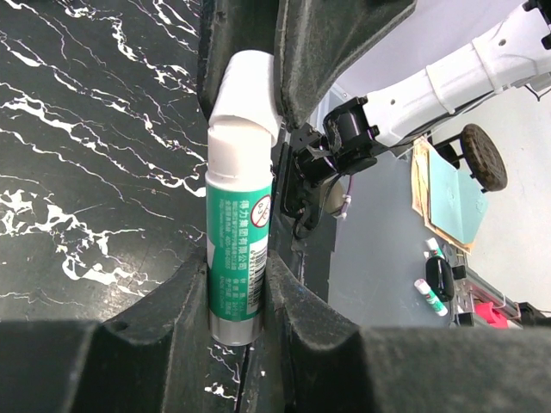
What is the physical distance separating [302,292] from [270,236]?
16.32 inches

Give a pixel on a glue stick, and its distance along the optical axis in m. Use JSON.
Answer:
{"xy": [237, 229], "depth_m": 0.107}

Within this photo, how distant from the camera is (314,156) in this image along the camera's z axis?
1.848 ft

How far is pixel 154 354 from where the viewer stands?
0.188ft

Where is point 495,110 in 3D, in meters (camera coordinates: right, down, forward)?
(1.614, -0.707, 2.883)

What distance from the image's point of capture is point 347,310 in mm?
560

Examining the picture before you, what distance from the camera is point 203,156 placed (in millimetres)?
482

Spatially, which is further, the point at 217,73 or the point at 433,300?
the point at 433,300

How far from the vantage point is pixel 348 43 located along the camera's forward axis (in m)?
0.118

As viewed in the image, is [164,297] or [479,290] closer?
[164,297]

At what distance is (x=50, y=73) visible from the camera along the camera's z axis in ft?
1.238

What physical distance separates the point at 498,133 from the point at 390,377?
3.188 meters

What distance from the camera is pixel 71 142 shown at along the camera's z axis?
36.5cm

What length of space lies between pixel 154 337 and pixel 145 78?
46.5 cm

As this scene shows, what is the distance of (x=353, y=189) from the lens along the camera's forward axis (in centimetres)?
69.6

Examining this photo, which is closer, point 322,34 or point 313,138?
point 322,34

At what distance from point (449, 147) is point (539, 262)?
2.960ft

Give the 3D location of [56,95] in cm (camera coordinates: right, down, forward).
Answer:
(-23.1, -11.7, 37.2)
